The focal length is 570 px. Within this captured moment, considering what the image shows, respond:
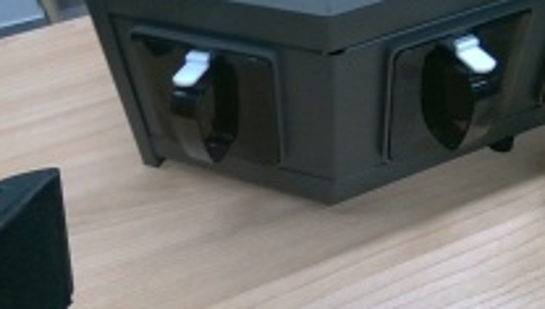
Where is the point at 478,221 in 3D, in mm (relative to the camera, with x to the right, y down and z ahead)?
(119, 39, 330)

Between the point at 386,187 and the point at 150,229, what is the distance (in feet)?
0.483

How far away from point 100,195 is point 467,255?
22.9 cm

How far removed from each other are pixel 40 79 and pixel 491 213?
0.360 meters

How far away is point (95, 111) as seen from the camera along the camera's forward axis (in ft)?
1.423

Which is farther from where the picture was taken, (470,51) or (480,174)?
(480,174)

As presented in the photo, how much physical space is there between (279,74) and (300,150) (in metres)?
0.053

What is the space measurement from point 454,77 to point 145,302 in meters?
0.199

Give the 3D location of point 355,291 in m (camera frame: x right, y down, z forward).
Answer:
(0.044, 0.073, 0.304)

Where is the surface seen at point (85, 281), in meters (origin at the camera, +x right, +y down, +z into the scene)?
(-0.106, 0.072, 0.321)

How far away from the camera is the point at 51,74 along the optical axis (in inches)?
18.63

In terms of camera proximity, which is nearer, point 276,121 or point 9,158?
point 276,121

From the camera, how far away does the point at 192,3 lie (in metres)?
0.272

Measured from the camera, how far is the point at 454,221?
1.086ft

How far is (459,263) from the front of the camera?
0.311m

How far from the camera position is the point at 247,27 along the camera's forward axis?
26.8cm

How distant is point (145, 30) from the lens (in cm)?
29.4

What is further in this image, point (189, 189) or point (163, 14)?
point (189, 189)

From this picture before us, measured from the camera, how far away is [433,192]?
34.8 cm

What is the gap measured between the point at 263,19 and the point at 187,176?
14.7 centimetres

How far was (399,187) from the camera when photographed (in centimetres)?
35.4
